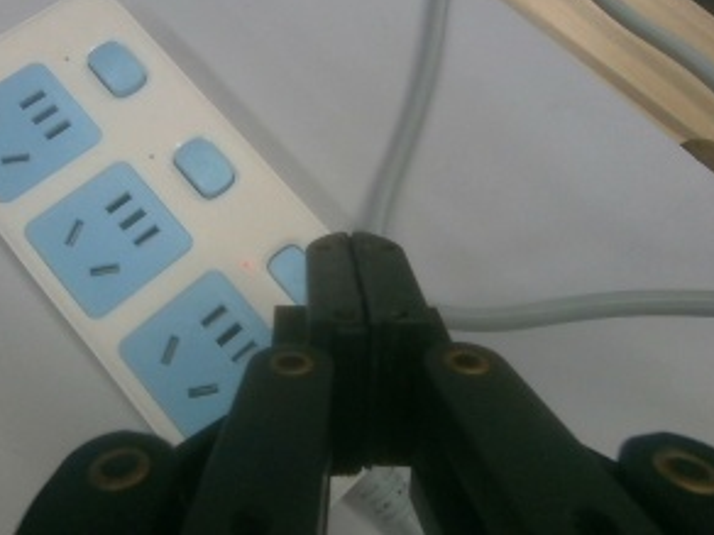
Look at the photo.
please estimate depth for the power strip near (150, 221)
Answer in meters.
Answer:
About 0.150 meters.
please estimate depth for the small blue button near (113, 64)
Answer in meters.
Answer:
About 0.162 meters.
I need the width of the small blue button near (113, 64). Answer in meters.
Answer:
About 0.012 meters.
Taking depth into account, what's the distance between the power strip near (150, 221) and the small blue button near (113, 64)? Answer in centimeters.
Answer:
About 5.2 centimeters.
